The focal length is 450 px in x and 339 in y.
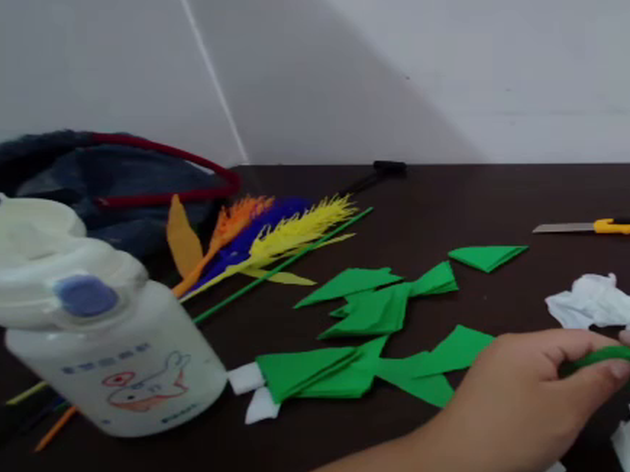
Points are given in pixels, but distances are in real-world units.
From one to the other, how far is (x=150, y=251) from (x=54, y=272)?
11.49 inches

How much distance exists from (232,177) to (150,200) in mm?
123

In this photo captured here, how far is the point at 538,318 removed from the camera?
0.339 m

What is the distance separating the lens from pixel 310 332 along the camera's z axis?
1.323 feet

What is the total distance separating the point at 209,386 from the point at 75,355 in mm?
89

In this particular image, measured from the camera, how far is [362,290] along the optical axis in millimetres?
445

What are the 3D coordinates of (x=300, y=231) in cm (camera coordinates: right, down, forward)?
(-1.3, -0.7, 57.5)

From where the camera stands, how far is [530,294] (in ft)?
1.217

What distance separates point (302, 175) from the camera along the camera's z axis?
36.04 inches

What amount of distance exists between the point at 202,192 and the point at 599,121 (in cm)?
59.2

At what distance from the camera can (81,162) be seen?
2.058ft

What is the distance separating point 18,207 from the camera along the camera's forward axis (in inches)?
14.07

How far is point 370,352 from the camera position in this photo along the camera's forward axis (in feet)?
1.148

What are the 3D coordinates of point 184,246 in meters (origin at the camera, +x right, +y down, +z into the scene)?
(-0.126, 0.014, 0.567)

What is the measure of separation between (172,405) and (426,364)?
156 millimetres

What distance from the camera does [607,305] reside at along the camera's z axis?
1.023 feet

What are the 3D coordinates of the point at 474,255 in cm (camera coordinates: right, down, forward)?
(15.8, 2.8, 44.9)

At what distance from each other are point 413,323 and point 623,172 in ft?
1.776
